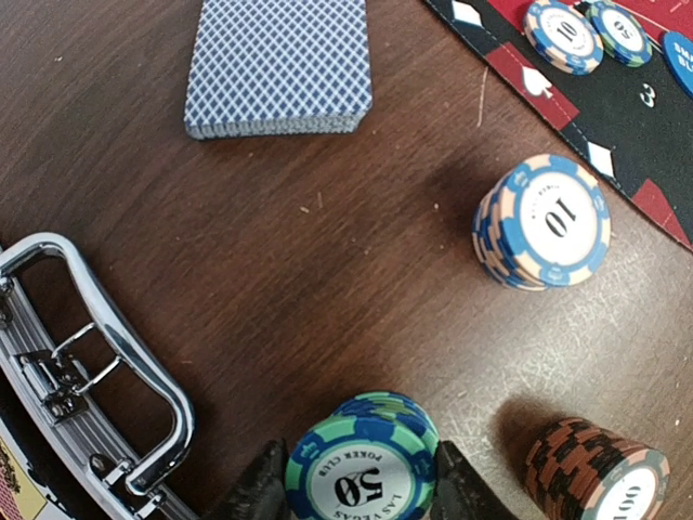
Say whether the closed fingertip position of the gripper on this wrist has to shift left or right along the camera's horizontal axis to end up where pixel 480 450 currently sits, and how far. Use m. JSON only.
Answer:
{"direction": "right", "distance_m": 0.044}

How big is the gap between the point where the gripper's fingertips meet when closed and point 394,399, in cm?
2.5

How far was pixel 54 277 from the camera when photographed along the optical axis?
0.385ft

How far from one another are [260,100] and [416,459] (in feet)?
0.38

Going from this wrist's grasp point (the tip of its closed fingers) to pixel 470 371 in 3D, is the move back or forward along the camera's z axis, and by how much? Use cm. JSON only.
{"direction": "forward", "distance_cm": 2.6}

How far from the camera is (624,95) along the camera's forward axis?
0.13m

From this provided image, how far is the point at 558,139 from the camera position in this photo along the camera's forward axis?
125 mm

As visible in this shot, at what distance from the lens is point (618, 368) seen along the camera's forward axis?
12.1 cm

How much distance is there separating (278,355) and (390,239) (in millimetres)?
54

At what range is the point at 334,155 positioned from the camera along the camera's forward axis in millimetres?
123

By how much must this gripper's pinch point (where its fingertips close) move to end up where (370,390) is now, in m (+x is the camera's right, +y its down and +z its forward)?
(0.004, -0.013, 0.025)

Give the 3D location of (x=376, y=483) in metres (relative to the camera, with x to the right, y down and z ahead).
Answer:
(0.005, 0.053, 0.081)

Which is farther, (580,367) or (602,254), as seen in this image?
(580,367)

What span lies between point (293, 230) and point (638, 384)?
15.6 cm

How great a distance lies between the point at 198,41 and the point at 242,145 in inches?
1.73

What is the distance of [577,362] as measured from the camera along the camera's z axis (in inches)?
4.74

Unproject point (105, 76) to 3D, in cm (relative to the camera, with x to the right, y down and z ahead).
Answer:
(-11.4, -8.9, 12.3)

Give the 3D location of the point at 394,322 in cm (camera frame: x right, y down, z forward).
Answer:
(1.3, 1.7, 12.0)

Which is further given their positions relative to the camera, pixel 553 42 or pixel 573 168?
pixel 553 42

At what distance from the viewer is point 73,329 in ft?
0.38

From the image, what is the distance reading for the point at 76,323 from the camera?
0.382 feet

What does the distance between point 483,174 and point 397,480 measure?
103 mm

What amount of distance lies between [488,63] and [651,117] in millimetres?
89

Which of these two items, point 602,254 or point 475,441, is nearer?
point 602,254

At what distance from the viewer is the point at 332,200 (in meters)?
0.12
